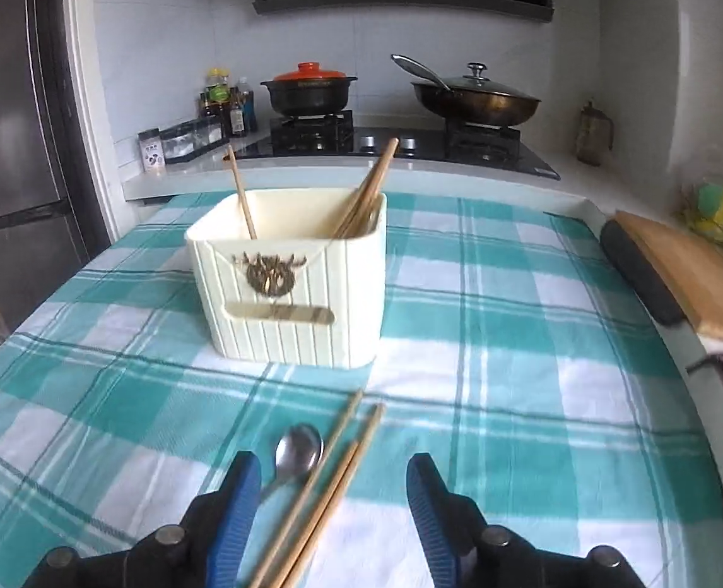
distance from camera to the surface at (151, 561) (centimeters)? Reply in plain English.
Answer: Looks like 5.6 cm.
distance from camera to the surface at (322, 389) (centimeters)? Reply in plain English.
Answer: Looks like 32.0 cm.
distance from camera to the surface at (554, 209) (centimeters)? Reply in plain English.
Answer: Looks like 67.0 cm.
distance from camera to the surface at (225, 307) (centimeters)? Reply in plain English.
Answer: Looks like 32.0 cm.
distance from camera to the surface at (339, 531) (centimeters)? Reply in plain English.
Answer: Looks like 21.3 cm.
